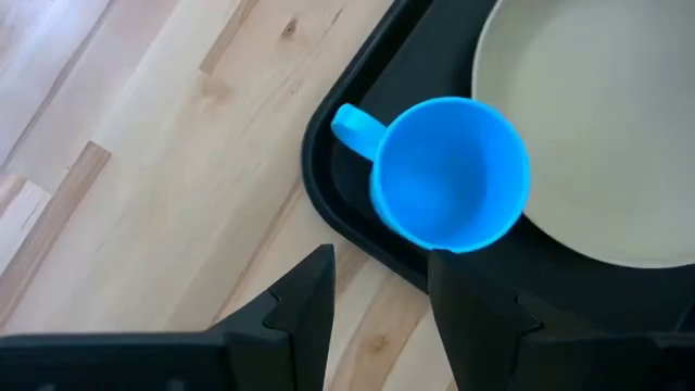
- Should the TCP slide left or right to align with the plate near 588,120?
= right
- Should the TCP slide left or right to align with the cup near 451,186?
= right
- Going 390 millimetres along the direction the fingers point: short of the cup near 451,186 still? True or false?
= false
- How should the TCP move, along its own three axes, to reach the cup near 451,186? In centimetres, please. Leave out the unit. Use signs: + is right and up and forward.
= (7.0, -3.0, 17.3)
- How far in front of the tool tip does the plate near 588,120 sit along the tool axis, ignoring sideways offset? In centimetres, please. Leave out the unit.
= 20.9
